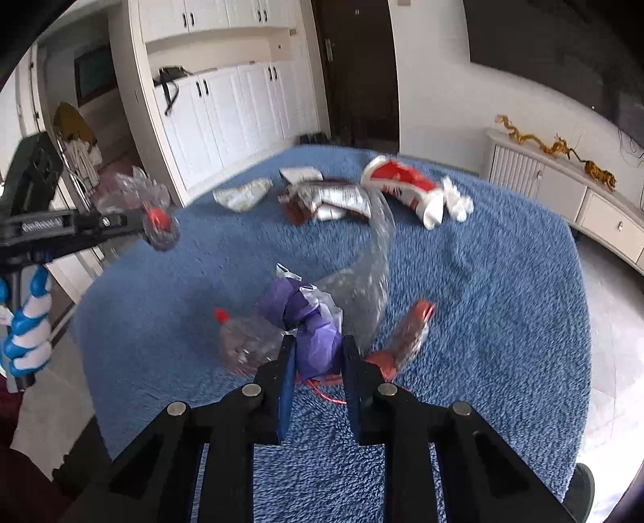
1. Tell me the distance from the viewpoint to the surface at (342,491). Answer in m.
About 0.102 m.
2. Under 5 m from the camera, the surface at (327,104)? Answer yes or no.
Yes.
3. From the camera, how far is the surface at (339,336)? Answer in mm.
About 110 mm.
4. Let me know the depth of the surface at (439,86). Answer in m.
About 0.997 m.
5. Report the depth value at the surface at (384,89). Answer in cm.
About 164.3 cm.
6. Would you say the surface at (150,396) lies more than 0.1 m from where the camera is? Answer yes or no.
Yes.
